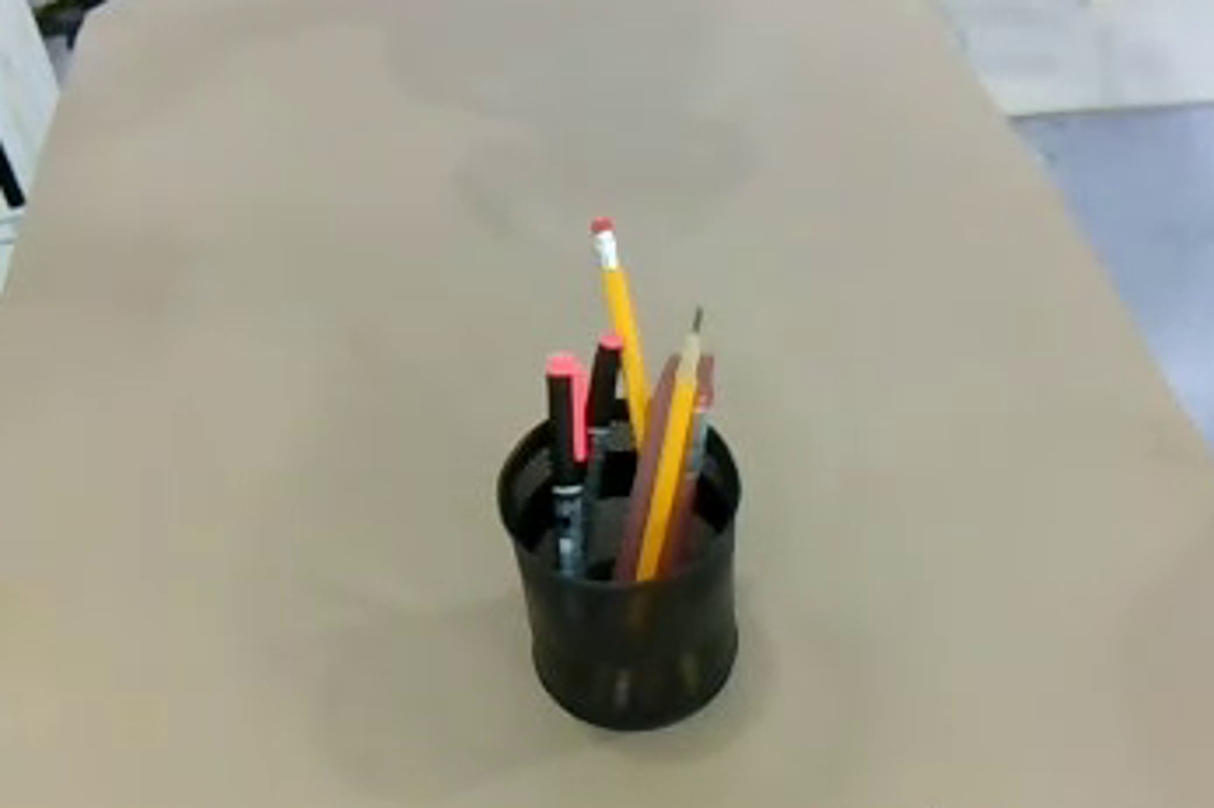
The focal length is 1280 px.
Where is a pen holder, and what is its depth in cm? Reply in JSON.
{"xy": [634, 659], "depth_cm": 44.5}
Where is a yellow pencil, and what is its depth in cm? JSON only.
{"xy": [687, 365], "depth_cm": 42.5}
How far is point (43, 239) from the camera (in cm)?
72.0
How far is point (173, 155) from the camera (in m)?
0.760
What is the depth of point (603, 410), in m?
0.443
